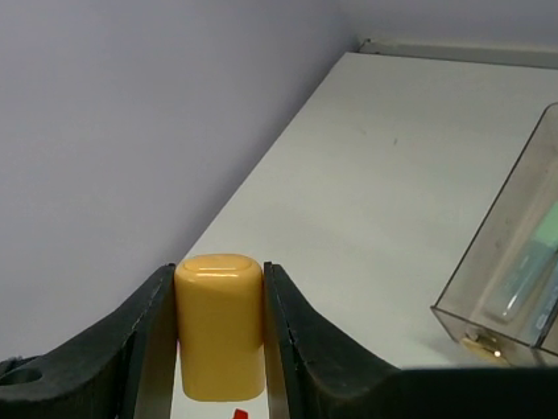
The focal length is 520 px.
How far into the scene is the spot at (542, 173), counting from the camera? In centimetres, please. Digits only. 51.1
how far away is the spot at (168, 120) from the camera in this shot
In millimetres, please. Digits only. 661
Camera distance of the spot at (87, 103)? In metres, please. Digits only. 0.584
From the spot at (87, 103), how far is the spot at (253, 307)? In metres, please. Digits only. 0.520
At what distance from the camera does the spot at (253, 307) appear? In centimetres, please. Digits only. 13.3
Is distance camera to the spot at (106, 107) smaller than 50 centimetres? No
